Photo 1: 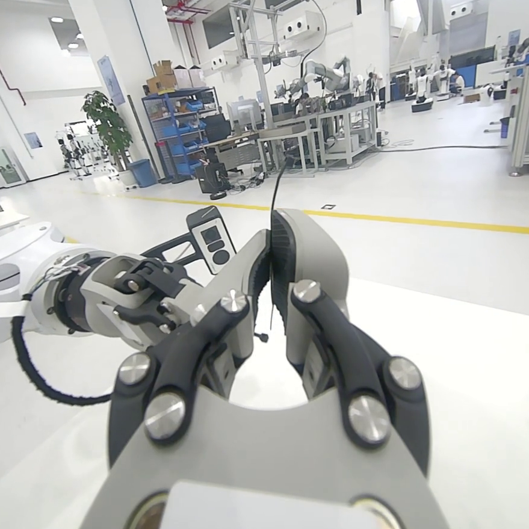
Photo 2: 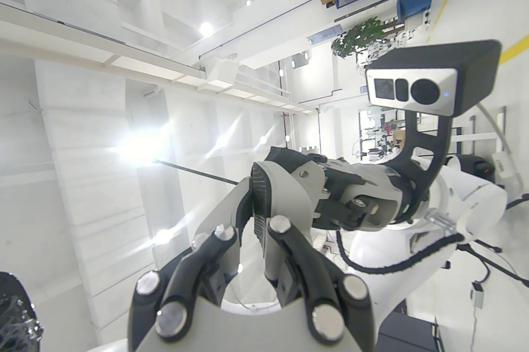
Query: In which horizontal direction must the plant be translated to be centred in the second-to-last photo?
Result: Right
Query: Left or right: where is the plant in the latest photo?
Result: Right
